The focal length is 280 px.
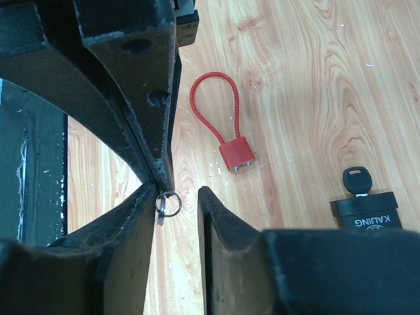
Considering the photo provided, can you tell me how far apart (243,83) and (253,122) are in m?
0.057

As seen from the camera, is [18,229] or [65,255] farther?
[18,229]

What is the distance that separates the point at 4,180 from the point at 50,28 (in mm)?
427

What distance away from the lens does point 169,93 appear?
0.099 metres

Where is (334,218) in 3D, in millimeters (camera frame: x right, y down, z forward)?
(133, 65, 314)

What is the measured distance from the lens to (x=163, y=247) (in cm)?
33.4

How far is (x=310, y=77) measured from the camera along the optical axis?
36.0 centimetres

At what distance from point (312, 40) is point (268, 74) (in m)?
0.070

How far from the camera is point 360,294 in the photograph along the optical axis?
0.031 meters

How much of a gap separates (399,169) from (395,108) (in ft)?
0.232

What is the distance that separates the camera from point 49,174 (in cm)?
38.5

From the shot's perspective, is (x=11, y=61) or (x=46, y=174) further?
(x=46, y=174)

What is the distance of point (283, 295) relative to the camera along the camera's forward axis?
0.108 ft

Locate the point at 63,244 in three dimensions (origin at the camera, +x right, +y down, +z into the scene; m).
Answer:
(-0.037, 0.022, 0.069)

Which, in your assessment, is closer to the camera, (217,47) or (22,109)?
(217,47)

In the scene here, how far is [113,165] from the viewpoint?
0.372 metres

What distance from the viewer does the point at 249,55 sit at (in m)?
0.381

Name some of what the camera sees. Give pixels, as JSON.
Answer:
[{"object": "ring", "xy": [169, 203]}]
